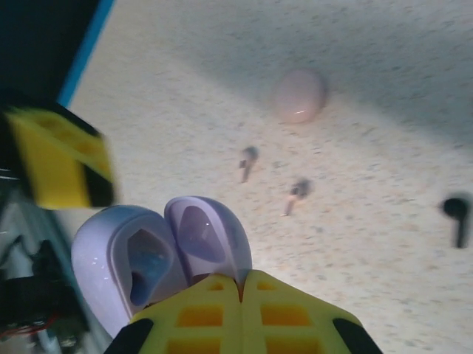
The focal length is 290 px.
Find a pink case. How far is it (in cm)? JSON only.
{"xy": [298, 96], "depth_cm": 25.2}
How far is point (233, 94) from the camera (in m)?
0.32
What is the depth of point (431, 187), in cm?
20.2
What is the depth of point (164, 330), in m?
0.06
